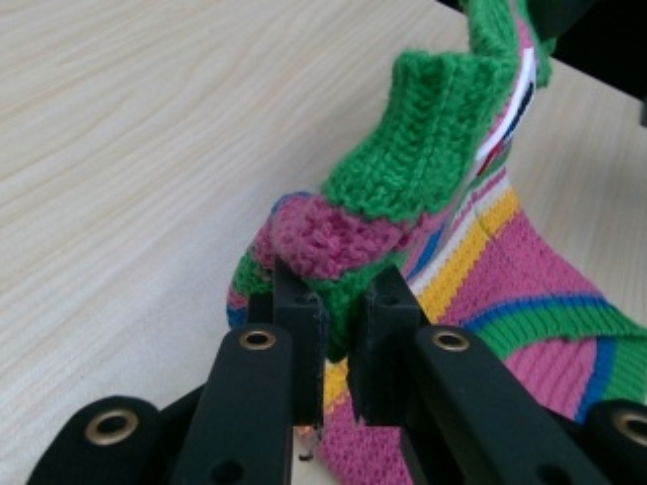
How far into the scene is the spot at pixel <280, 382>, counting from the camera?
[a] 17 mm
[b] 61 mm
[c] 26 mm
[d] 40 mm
b
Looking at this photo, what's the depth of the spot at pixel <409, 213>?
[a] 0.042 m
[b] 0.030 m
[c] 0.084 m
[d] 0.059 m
c
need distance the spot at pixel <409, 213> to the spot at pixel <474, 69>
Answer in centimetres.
2.7 cm.
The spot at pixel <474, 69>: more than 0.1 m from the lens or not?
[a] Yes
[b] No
b
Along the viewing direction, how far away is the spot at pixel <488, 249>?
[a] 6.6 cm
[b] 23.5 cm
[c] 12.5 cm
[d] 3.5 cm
b
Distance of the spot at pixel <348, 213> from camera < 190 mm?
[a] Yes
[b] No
a
